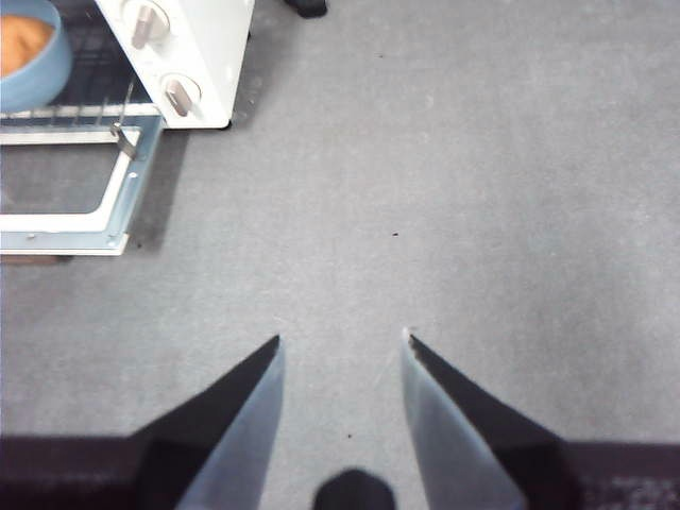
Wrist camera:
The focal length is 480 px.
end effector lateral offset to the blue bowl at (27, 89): left by 0.272 m
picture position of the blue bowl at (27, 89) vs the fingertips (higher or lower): higher
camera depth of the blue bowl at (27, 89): 0.406 m
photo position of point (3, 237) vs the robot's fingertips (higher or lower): higher
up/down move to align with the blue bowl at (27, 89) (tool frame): up by 0.055 m
